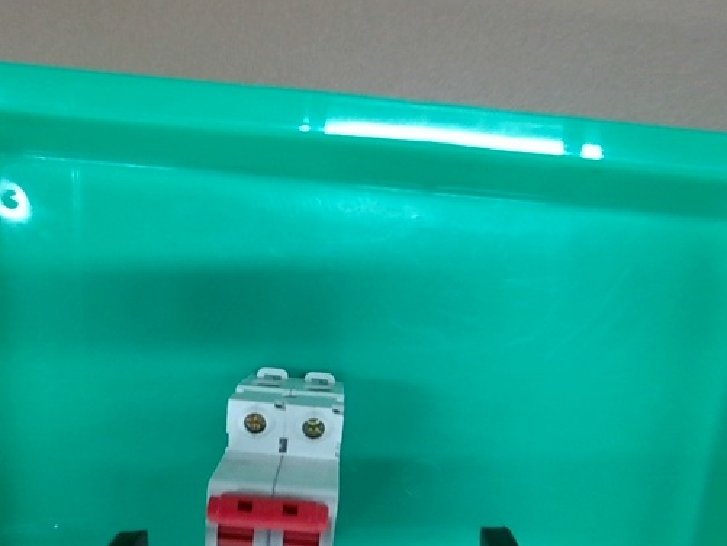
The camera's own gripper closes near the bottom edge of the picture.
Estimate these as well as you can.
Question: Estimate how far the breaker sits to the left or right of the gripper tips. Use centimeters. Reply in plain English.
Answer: The lateral move that lines the hand up with the breaker is 1.0 centimeters to the left.

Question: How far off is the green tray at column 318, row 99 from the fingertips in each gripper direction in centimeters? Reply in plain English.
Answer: Seen from the gripper's frame, the fingertips reach the green tray by moving 0.1 centimeters to the right, 12.8 centimeters up and 1.5 centimeters forward.

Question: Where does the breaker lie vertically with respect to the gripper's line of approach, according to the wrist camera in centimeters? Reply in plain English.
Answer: In the wrist camera image, the vertical offset of the breaker from the gripper's pointing line is 1.2 centimeters up.

